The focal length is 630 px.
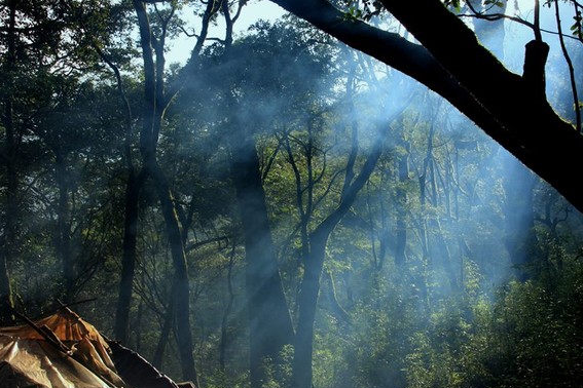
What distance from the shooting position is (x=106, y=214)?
27455mm

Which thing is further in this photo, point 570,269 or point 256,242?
point 256,242

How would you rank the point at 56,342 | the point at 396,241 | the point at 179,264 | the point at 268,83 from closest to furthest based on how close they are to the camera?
the point at 56,342 → the point at 179,264 → the point at 268,83 → the point at 396,241

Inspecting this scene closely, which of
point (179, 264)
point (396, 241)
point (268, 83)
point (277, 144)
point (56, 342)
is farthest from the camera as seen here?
point (396, 241)

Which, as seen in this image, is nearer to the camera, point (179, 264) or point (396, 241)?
point (179, 264)

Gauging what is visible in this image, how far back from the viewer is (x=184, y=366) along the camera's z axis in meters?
15.5

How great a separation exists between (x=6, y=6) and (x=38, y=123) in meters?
5.09

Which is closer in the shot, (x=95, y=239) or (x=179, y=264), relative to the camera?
(x=179, y=264)

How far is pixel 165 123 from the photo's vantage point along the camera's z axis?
24.8 meters

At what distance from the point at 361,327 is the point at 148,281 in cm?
1748

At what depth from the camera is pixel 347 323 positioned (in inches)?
1002

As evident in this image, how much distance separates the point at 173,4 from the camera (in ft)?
57.6

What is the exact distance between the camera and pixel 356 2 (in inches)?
202

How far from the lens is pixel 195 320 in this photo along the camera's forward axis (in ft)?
128

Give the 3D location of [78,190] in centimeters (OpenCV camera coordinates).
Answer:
(-954, -16, 2809)

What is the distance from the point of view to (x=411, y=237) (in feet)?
141

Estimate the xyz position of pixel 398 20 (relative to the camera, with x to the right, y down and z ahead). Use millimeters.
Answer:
(523, -853, 3108)

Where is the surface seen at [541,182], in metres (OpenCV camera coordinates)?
(13.21, -0.62, 33.55)

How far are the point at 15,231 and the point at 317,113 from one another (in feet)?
37.8

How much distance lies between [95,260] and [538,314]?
2068 cm

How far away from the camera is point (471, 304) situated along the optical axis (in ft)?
61.3

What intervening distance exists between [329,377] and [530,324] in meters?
8.25

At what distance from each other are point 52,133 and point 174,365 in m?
18.1
